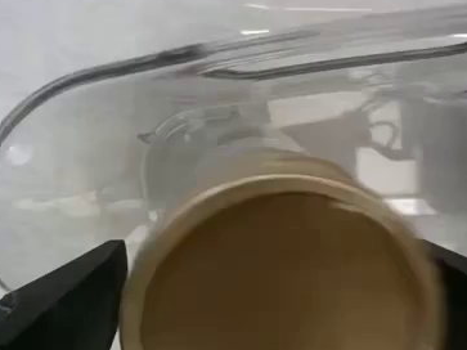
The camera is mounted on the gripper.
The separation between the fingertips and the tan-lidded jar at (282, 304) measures 0.6 in.
